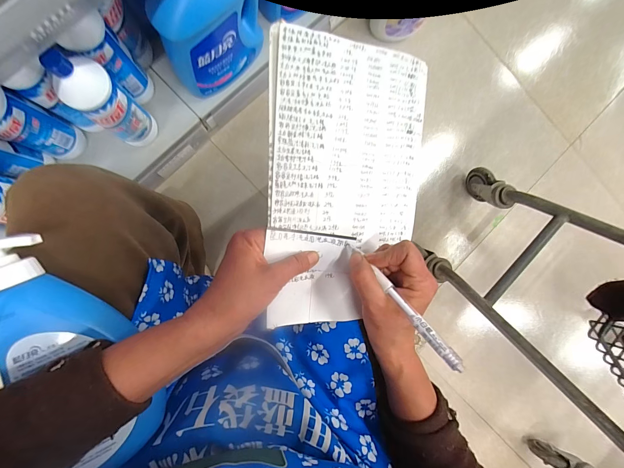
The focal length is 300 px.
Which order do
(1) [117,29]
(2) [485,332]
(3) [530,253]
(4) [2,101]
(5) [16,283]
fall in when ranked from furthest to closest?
(2) [485,332]
(3) [530,253]
(1) [117,29]
(4) [2,101]
(5) [16,283]

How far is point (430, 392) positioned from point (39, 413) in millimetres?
318

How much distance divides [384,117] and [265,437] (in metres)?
0.34

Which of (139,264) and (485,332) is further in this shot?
(485,332)

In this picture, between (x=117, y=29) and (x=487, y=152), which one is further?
(x=487, y=152)

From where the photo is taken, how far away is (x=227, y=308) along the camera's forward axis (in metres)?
0.23

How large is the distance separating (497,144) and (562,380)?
2.091 ft

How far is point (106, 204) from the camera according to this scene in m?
0.32

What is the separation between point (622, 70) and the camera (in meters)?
0.99

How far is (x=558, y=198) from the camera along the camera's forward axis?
0.89m

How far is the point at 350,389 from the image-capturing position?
31.4 centimetres

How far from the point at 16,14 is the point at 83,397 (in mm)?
360

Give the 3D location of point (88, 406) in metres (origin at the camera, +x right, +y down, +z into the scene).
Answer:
(-0.157, 0.121, 0.210)

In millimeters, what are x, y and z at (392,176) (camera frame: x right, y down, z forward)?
(85, -60, 313)

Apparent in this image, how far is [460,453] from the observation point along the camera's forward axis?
0.29 m

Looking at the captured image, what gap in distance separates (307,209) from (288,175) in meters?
0.04

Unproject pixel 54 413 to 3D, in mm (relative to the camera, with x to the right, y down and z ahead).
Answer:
(-175, 122, 203)

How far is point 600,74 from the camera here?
939 mm

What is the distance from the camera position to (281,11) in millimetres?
637

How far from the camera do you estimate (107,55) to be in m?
0.47

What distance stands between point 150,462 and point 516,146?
1.09 m

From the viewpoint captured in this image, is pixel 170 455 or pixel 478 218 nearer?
pixel 170 455

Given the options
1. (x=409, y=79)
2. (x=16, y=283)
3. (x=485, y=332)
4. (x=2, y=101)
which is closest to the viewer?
(x=16, y=283)
